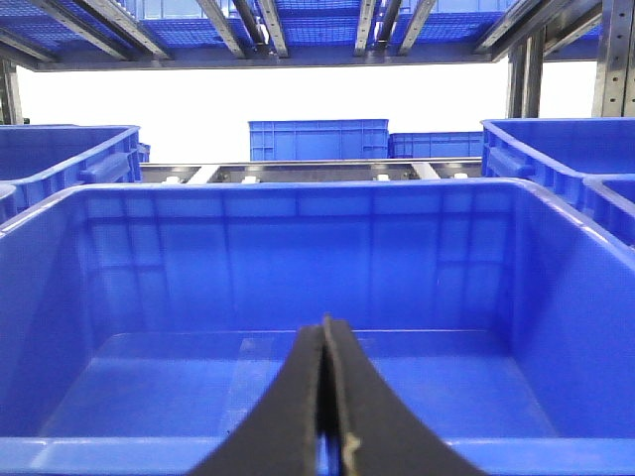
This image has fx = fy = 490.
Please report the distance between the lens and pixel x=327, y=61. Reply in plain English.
Depth: 204.3 centimeters.

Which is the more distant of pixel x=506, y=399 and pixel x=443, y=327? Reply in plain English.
The more distant is pixel x=443, y=327.

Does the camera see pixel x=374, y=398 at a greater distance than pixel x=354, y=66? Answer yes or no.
No

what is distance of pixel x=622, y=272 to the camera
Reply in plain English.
Looks like 30.2 centimeters.

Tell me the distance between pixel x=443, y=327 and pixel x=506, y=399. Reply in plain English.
Approximately 10.0 centimeters.

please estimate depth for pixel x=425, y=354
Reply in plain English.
It's about 47.3 centimeters away.

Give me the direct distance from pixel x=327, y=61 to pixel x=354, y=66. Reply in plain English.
Close to 11.4 centimeters.

